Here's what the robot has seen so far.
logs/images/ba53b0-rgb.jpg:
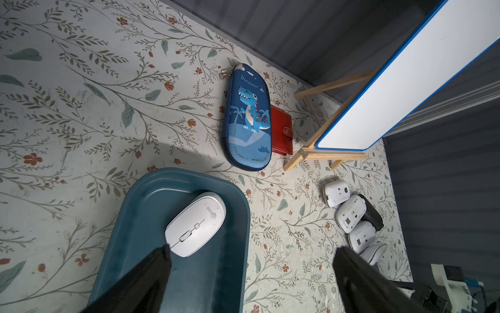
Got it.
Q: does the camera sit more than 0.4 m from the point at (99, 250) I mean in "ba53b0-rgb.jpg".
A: No.
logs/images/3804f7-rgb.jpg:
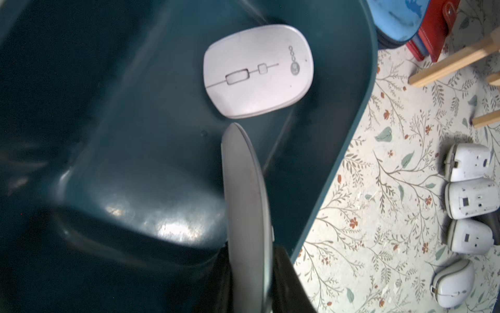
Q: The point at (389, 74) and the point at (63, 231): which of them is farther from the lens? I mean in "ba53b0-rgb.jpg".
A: The point at (389, 74).
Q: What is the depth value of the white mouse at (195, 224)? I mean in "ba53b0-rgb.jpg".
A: Roughly 0.252 m.
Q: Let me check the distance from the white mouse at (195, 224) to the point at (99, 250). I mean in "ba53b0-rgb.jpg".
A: Roughly 0.117 m.
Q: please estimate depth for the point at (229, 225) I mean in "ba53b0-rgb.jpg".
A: Roughly 0.294 m.
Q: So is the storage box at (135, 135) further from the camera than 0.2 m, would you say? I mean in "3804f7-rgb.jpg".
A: No.
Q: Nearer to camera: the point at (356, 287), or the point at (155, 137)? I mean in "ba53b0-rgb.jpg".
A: The point at (356, 287).
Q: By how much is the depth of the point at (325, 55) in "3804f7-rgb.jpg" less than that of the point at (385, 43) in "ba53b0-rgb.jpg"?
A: 0.312 m.
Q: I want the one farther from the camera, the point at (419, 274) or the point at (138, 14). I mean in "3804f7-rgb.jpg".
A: The point at (419, 274).
